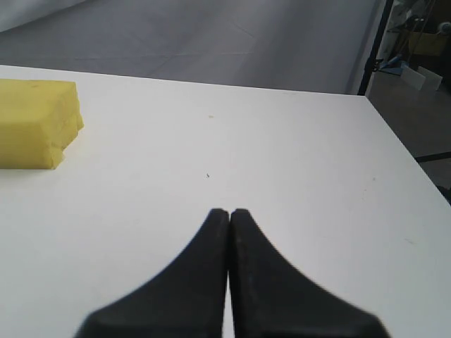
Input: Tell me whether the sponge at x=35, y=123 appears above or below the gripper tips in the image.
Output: above
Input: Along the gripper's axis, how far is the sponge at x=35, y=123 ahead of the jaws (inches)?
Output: approximately 10.7 in
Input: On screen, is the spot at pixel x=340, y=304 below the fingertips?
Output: yes
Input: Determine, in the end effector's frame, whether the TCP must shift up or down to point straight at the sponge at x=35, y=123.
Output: down
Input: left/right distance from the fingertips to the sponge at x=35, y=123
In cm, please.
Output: 20.4 cm to the left
